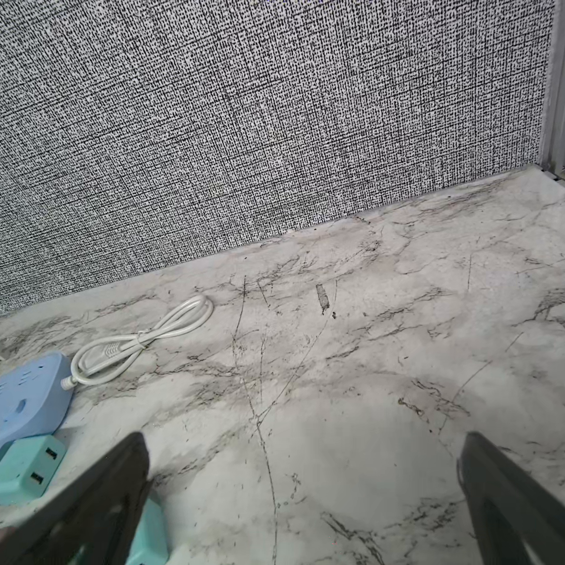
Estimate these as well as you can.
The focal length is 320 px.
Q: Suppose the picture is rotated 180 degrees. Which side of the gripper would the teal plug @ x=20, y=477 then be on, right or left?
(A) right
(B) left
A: A
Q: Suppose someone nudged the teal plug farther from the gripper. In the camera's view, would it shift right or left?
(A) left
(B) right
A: A
